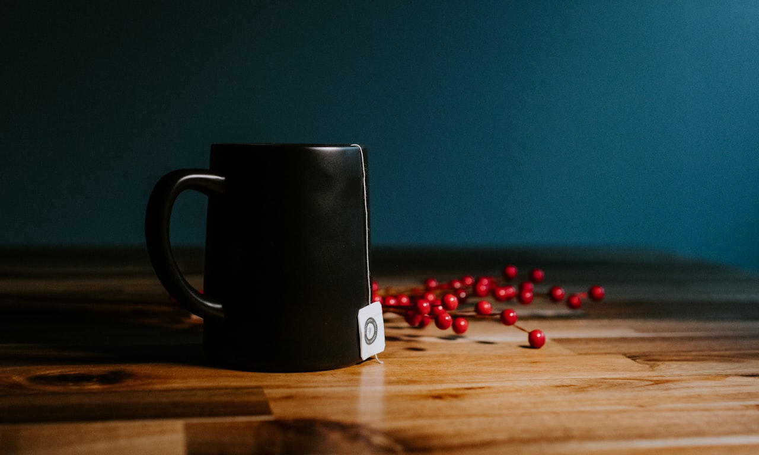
length of the white paper tag seen at (371, 330) - 0.03 m
the mug handle seen at (163, 242) - width - 0.05 m
the mug handle seen at (163, 242) maximum length - 0.07 m
the white paper tag seen at (371, 330) distance from viewpoint - 0.70 m
